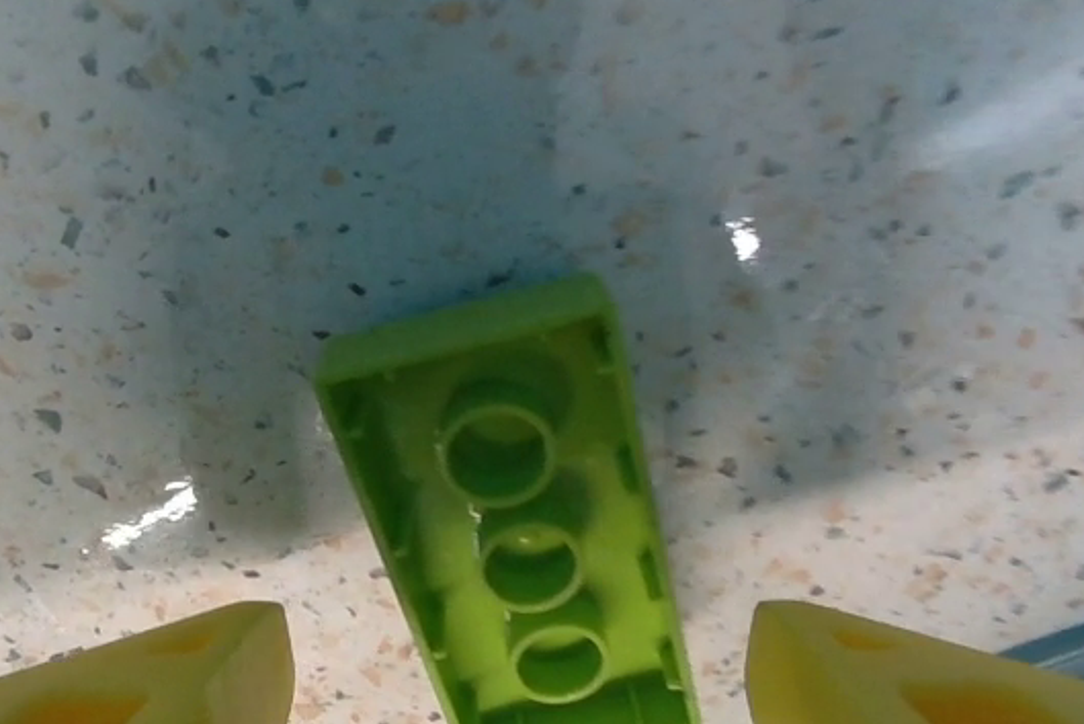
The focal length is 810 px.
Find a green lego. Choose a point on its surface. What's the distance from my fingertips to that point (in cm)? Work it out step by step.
Where the fingertips would meet: at (519, 640), depth ≈ 9.3 cm
Green lego: at (484, 417), depth ≈ 9.0 cm
Ahead = object depth − fingertip depth = 9.0 − 9.3 = -0.3 cm
Right of the fingertips ≈ -0.4 cm
Down from the fingertips ≈ -2.6 cm
Total distance = √(ahead² + right² + down²) = √((-0.3)² + (-0.4)² + (-2.6)²) = 2.6 cm
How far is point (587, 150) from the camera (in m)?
0.087
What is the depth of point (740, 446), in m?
0.104
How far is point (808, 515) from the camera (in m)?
0.110
